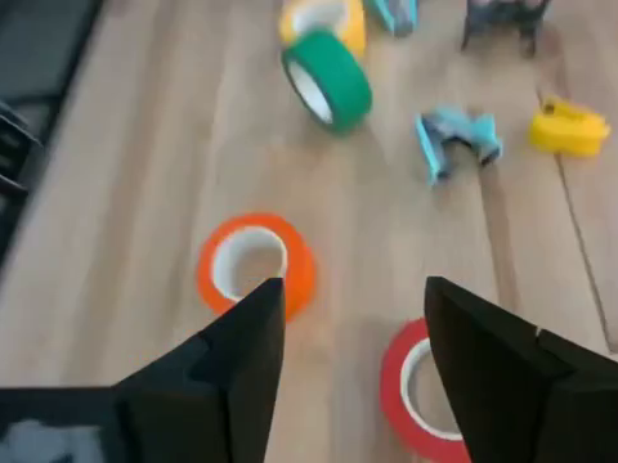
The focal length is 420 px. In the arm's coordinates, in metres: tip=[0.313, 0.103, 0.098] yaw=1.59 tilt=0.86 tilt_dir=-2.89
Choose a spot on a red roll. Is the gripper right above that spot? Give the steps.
Red roll: at (422, 385)
Spot straight below the gripper: (400, 360)
Offset right in the image ~ 0.008 m
Offset up in the image ~ -0.008 m
Image right, in the arm's axes = (cos(yaw), sin(yaw)) = (cos(1.59), sin(1.59)) = (-0.019, 1.000)
Image up, in the arm's axes = (-sin(yaw), cos(yaw)) = (-1.000, -0.019)
Move = offset right * image right + offset up * image up = 0.008 * (-0.019, 1.000) + (-0.008) * (-1.000, -0.019) = (0.008, 0.008) m
Goal = tip + move = (0.313, 0.103) + (0.008, 0.008) = (0.321, 0.111) m
Length of the move = sqrt(0.008**2 + 0.008**2) = 0.011 m
Lined up (within 0.02 m)? 0.011 < 0.02, so yes
